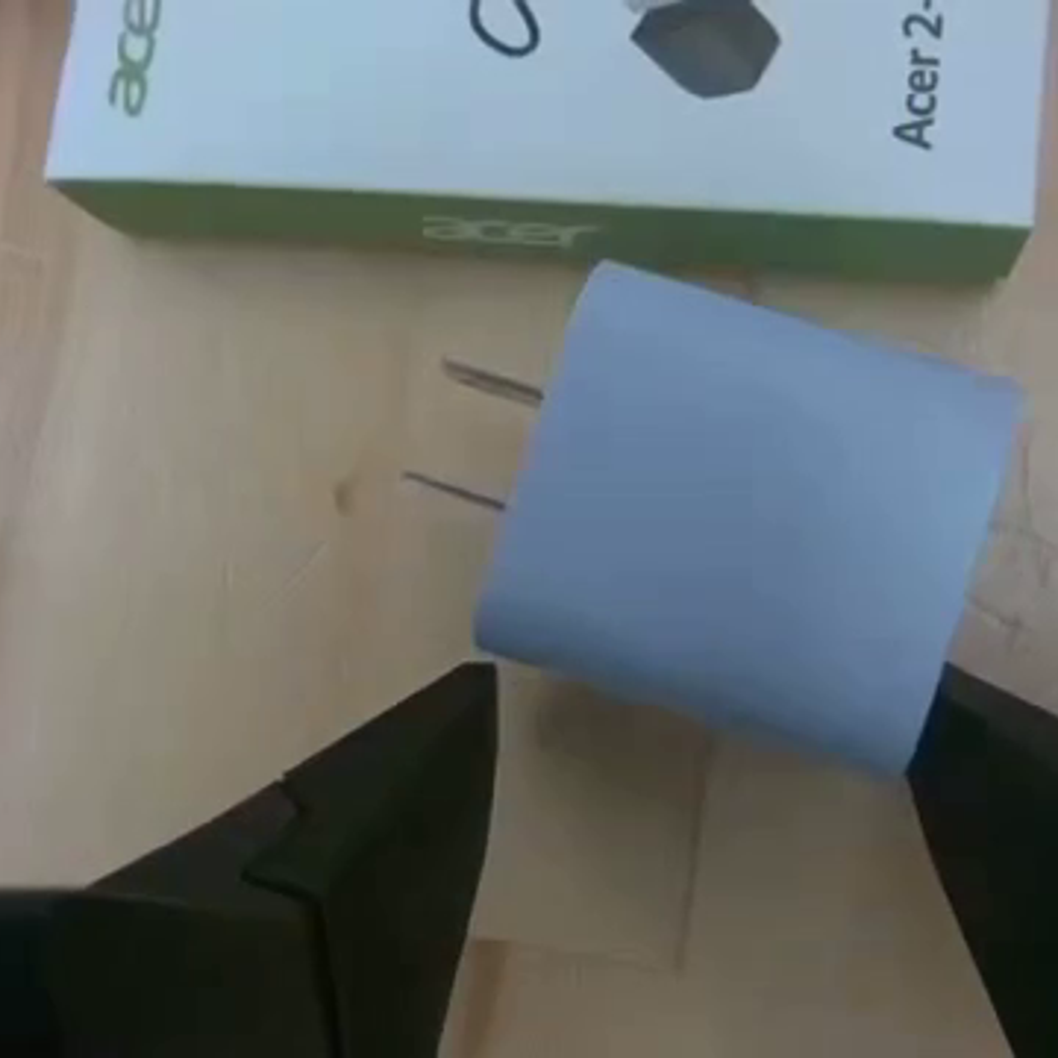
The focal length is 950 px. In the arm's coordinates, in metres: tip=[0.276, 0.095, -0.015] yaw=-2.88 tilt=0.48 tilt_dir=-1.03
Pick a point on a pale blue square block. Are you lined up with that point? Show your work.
Pale blue square block: at (745, 559)
Spot straight below the gripper: (706, 692)
Error right in the image: about 0.005 m
Error up in the image: about 0.013 m
Image right, in the arm's axes = (cos(yaw), sin(yaw)) = (cos(-2.88), sin(-2.88)) = (-0.966, -0.259)
Image up, in the arm's axes = (-sin(yaw), cos(yaw)) = (0.259, -0.966)
Move = error right * image right + error up * image up = 0.005 * (-0.966, -0.259) + 0.013 * (0.259, -0.966) = (-0.001, -0.014) m
New position = tip + move = (0.276, 0.095) + (-0.001, -0.014) = (0.275, 0.081) m
Distance to move = sqrt((-0.001)^2 + (-0.014)^2) = 0.014 m
Lined up (within 0.02 m)? 0.014 < 0.02, so yes
